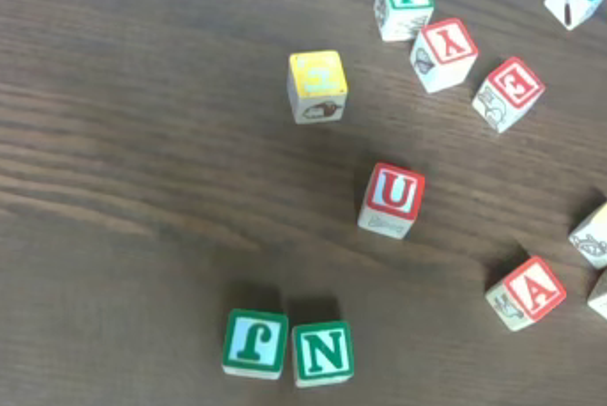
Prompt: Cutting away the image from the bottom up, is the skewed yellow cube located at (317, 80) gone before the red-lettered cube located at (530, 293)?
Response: No

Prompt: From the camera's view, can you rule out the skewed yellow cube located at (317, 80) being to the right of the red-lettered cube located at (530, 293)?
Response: Yes

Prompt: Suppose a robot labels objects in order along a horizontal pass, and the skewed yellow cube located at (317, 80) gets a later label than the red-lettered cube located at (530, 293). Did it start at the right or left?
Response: Right

